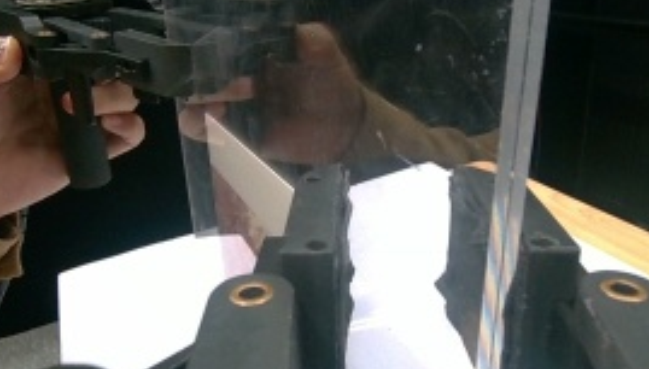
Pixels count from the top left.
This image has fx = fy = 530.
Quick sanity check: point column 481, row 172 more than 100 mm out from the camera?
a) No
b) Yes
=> a
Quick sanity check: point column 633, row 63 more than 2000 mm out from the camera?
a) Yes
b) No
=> b
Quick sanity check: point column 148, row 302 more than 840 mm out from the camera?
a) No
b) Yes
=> a
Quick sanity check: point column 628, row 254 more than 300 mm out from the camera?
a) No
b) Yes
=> b
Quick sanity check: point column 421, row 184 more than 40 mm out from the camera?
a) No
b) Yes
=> b
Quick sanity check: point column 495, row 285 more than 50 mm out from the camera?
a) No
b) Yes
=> b
